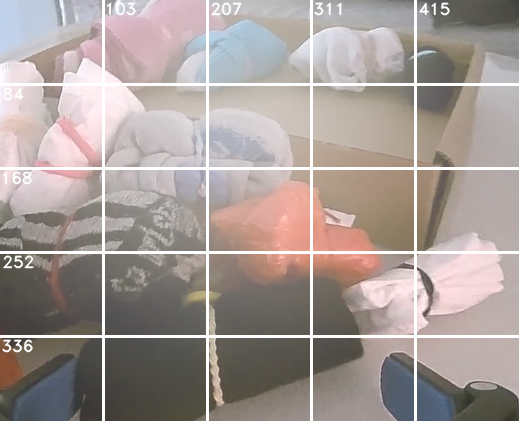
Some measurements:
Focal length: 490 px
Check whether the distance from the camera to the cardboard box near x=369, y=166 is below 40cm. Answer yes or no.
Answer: Yes
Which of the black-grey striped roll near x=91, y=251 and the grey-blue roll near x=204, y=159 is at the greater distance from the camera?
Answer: The grey-blue roll
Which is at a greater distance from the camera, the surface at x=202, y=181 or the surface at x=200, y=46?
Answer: The surface at x=200, y=46
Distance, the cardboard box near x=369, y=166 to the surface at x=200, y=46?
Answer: 21cm
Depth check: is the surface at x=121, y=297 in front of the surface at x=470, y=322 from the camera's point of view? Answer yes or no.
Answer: Yes
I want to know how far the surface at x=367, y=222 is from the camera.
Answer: 21cm
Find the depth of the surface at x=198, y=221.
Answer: 16cm
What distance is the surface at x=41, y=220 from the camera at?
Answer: 16cm
